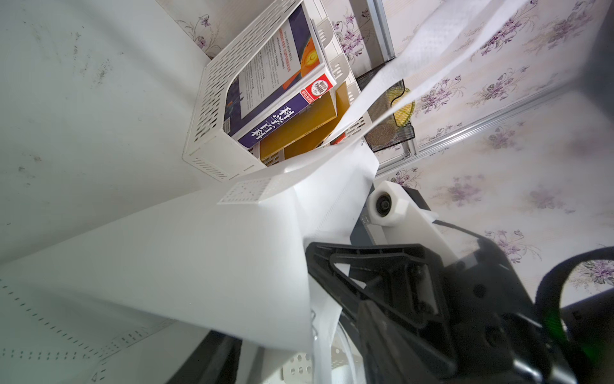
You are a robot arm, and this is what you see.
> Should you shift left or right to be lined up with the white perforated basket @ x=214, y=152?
left
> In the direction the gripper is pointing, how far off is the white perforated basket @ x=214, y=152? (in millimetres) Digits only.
266
